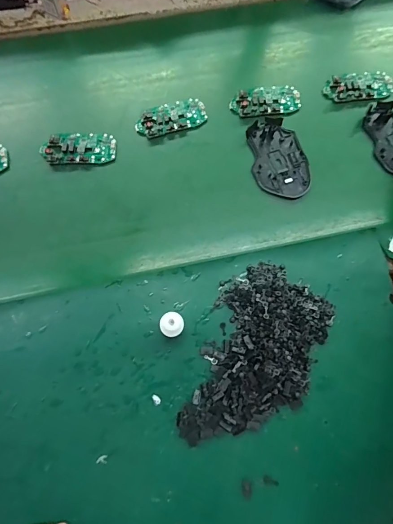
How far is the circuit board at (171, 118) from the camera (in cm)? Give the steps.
Edge pixels: (134, 127), (205, 110)
True span ≈ 10.2 cm
Apparent span = √((205 − 134)² + (127 − 110)²) = 73 px
Focal length ≈ 330 px
Distance = focal length × true span / apparent span = 330 × 10.2 / 73 = 46.1 cm
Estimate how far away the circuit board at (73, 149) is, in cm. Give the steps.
Edge pixels: (39, 148), (116, 148)
True span ≈ 10.2 cm
Apparent span = 116 − 39 = 77 px
Distance = focal length × true span / apparent span = 330 × 10.2 / 77 = 43.7 cm
